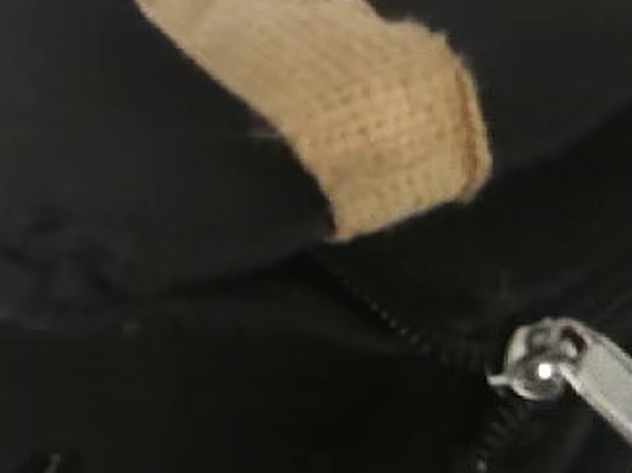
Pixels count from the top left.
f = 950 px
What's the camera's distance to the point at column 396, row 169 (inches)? I'd say 4.6 inches.
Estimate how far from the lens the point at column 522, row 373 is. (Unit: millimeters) I'd estimate 122 millimeters.
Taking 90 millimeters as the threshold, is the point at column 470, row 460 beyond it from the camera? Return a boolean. true
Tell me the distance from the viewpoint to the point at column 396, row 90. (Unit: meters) About 0.115 meters.
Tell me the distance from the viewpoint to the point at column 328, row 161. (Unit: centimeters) 11.3 centimeters.
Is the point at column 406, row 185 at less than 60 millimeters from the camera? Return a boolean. false
